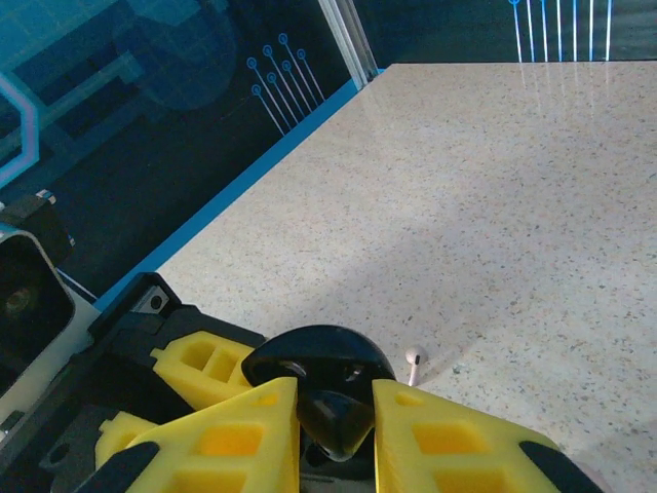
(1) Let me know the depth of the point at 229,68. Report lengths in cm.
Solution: 66 cm
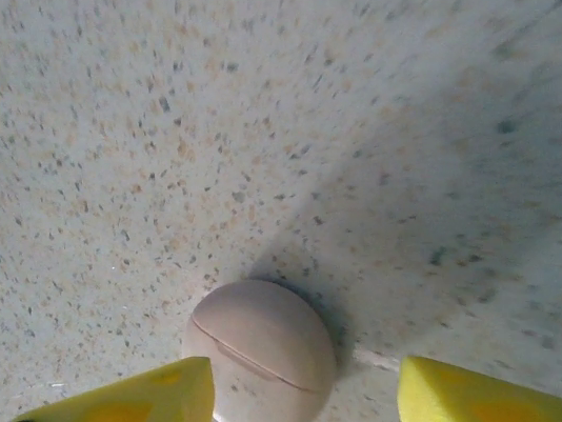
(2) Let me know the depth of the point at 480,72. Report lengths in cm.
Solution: 10 cm
